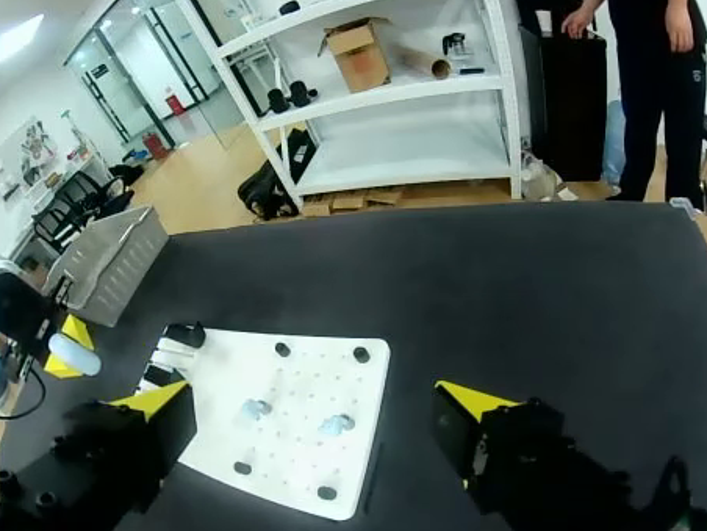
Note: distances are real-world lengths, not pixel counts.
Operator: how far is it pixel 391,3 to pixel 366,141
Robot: 822 mm.
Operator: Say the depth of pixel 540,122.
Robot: 1282 mm.
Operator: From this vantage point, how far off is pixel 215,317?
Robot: 383 mm.
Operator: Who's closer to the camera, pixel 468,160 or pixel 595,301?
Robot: Pixel 595,301.
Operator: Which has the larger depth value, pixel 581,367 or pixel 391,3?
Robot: Pixel 391,3.
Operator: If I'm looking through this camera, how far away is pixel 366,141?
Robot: 1820 mm.
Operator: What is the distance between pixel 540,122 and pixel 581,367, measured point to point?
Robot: 1484 mm.
